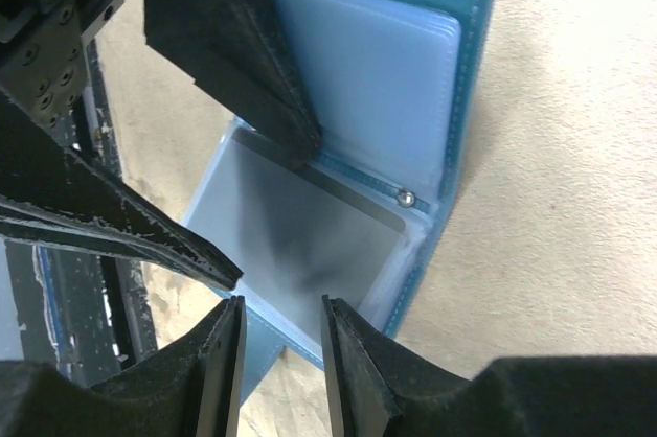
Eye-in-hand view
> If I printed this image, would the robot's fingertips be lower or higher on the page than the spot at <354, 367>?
higher
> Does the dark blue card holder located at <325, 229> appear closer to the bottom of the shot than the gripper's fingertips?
no
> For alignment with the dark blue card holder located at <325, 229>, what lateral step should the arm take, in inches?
0.6 in right
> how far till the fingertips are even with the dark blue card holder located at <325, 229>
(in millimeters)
~35 mm
